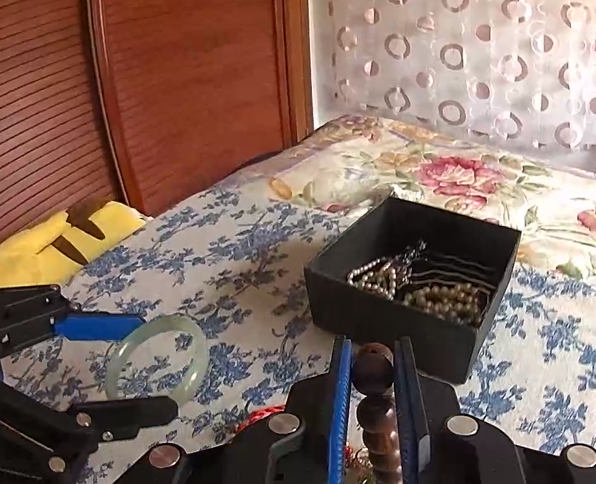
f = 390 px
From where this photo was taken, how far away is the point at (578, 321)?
Approximately 253 mm.

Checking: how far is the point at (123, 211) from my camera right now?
That's 714 mm.

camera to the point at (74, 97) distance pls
Around 783 mm.

